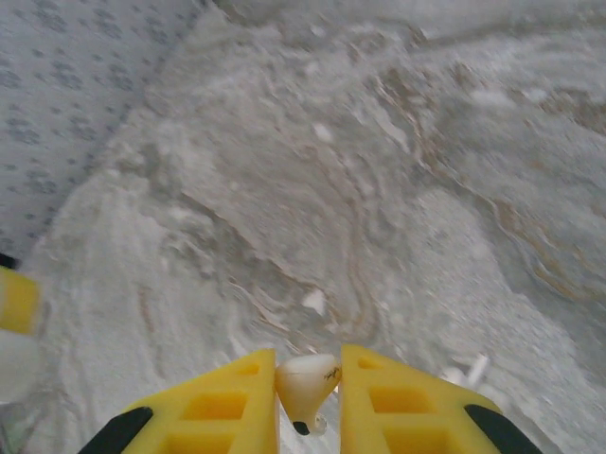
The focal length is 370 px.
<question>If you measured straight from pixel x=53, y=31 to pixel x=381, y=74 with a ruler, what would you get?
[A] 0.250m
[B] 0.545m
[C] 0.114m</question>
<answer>[B] 0.545m</answer>
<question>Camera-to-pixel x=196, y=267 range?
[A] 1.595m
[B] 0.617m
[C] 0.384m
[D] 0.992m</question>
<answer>[C] 0.384m</answer>
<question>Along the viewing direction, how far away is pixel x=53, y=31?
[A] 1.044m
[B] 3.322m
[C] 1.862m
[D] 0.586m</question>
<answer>[D] 0.586m</answer>
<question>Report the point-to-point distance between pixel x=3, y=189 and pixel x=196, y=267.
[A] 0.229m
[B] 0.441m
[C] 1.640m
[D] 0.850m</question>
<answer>[B] 0.441m</answer>
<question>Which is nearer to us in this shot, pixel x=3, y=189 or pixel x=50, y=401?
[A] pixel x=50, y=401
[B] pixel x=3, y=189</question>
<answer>[A] pixel x=50, y=401</answer>
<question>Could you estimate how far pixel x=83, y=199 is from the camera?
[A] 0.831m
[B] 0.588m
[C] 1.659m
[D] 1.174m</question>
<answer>[B] 0.588m</answer>
